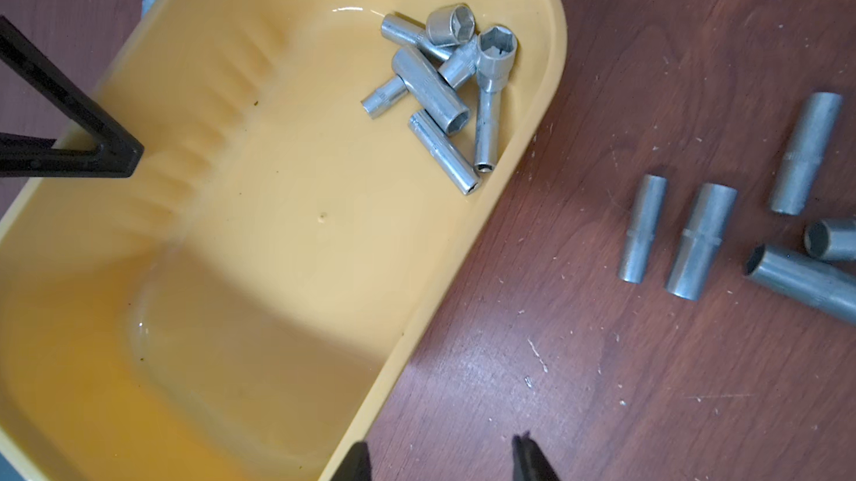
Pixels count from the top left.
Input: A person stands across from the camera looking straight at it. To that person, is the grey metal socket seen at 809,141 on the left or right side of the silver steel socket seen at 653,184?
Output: left
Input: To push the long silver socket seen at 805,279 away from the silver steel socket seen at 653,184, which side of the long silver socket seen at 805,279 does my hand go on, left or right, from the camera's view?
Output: left
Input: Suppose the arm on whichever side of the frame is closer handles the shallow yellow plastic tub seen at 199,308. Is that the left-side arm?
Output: yes
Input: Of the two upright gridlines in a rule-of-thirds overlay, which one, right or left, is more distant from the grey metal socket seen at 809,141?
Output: left
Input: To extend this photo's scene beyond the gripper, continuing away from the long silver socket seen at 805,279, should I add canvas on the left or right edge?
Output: left
